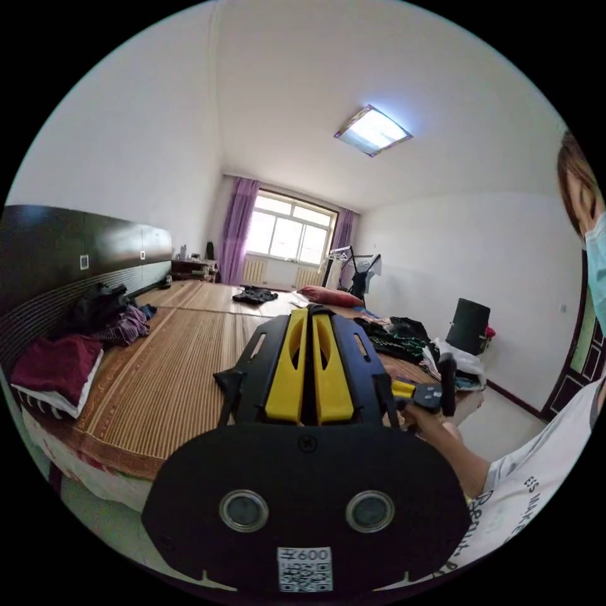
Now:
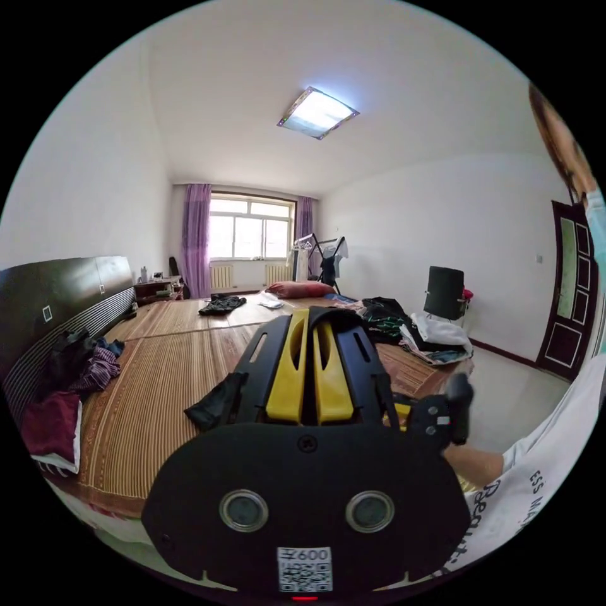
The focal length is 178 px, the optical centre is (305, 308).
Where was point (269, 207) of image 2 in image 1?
[312, 213]
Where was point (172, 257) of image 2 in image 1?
[210, 242]
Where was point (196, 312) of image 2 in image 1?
[229, 297]
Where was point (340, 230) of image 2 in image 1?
[377, 247]
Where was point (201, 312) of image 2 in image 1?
[234, 298]
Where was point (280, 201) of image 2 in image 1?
[323, 209]
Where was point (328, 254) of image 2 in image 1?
[362, 269]
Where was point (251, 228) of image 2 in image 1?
[291, 231]
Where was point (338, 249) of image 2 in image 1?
[372, 266]
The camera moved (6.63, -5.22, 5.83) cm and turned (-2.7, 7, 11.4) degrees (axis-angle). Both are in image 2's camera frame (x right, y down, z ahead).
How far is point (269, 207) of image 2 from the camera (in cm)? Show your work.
Match in image 1: (312, 213)
Lens distortion: too large to triangulate
Depth ≈ 448.3 cm
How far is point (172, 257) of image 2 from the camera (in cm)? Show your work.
Match in image 1: (210, 242)
Lens distortion: too large to triangulate
Depth ≈ 334.4 cm
